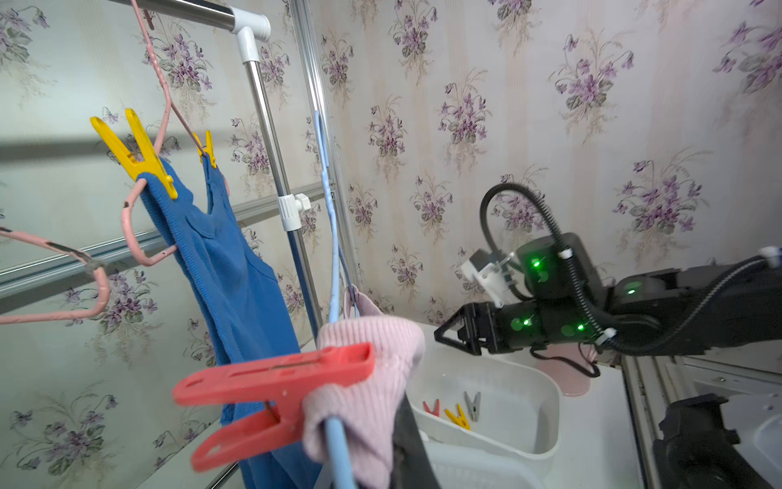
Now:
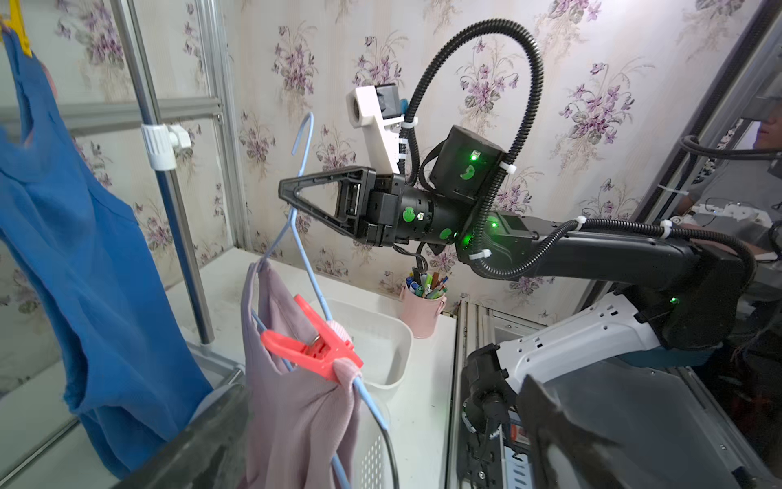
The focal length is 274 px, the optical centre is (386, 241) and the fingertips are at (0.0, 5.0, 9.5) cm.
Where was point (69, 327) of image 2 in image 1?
[223, 348]
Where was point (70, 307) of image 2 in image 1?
[225, 330]
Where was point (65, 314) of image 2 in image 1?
[221, 335]
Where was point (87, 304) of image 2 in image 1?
[237, 333]
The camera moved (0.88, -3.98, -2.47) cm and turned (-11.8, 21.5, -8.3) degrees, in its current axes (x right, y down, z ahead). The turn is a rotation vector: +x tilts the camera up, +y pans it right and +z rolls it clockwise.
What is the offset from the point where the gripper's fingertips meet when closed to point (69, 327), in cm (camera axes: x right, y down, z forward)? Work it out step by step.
Match in image 1: (223, 348)
Lens distortion: small
With the camera's turn undone = (223, 348) rotated by (11.8, -21.5, 8.3) degrees = (35, 274)
Parallax in y = 274 − 327 = -53 px
Pixels from centre = 274 − 241 = 33 px
Depth = (focal length × move down − pixels from centre × move ahead) / parallax = (274 × (-3.98) − 33 × (-2.47)) / (-53) = (-1090.52 − (-81.51)) / (-53) = -1009.01 / (-53) = 19.0 cm
Right of the camera ≈ -22.0 cm
Down from the camera ≈ 5.6 cm
From the fingertips = (right, down, depth) − fingertips = (-22.0, 5.6, 19.0) − (0.0, 5.0, 9.5) = (-22.0, 0.6, 9.5) cm
Between the fingers? no
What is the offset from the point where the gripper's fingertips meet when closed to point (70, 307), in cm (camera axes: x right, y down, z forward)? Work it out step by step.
Match in image 1: (225, 330)
Lens distortion: small
With the camera's turn undone = (225, 330) rotated by (11.8, -21.5, 8.3) degrees = (37, 252)
Parallax in y = 252 − 307 = -55 px
Pixels from centre = 252 − 241 = 11 px
Depth = (focal length × move down − pixels from centre × move ahead) / parallax = (274 × (-3.98) − 11 × (-2.47)) / (-55) = (-1090.52 − (-27.17)) / (-55) = -1063.35 / (-55) = 19.3 cm
Right of the camera ≈ -22.3 cm
Down from the camera ≈ 4.4 cm
From the fingertips = (right, down, depth) − fingertips = (-22.3, 4.4, 19.3) − (0.0, 5.0, 9.5) = (-22.3, -0.6, 9.8) cm
Between the fingers? no
